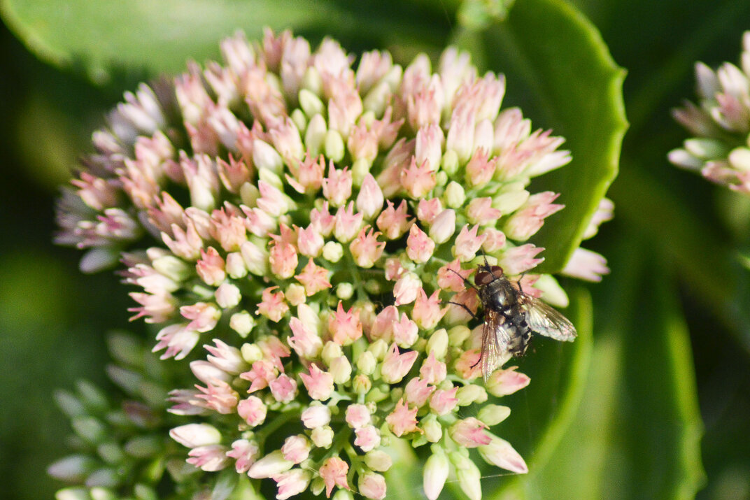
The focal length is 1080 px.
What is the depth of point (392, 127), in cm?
10.4
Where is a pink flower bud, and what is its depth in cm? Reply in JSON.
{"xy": [196, 435], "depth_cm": 9.8}
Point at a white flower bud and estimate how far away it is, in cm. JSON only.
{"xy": [467, 476], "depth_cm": 9.7}
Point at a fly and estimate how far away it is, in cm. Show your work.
Pixel: (511, 318)
Edges: (453, 271), (557, 340)
Span in pixels = √((557 - 453)² + (340 - 271)²) = 125 px
Real span ≈ 1.1 cm
Depth = focal length × real span / span in pixels = 1080 × 1.1 / 125 = 9.5 cm
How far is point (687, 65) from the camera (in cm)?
12.5
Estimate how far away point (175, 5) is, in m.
0.125
